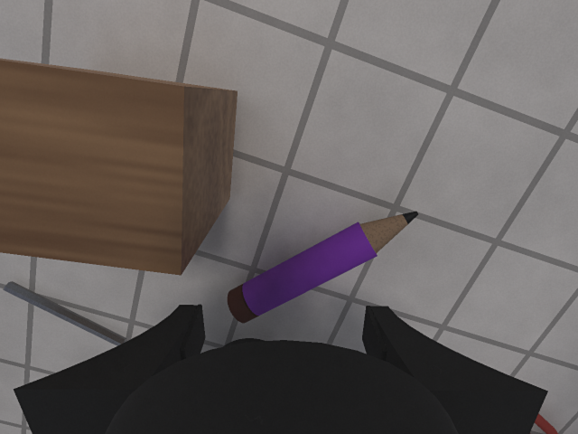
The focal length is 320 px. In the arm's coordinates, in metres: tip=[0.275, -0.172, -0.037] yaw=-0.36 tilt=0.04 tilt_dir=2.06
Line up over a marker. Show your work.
Marker: at (314, 267)
Spot straight below the gripper: (286, 267)
Offset right in the picture ≈ 0.013 m
Offset up in the picture ≈ 0.003 m
Picture right, in the arm's axes = (cos(yaw), sin(yaw)) = (cos(-0.36), sin(-0.36)) = (0.936, -0.352)
Picture up, in the arm's axes = (-sin(yaw), cos(yaw)) = (0.352, 0.936)
Move = offset right × picture right + offset up × picture up = 0.013 × (0.936, -0.352) + 0.003 × (0.352, 0.936) = (0.013, -0.002) m
New position = tip + move = (0.275, -0.172) + (0.013, -0.002) = (0.288, -0.174) m
Length of the move = √(0.013² + (-0.002)²) = 0.013 m
Already lined up (within 0.02 m)? 0.013 < 0.02, so yes
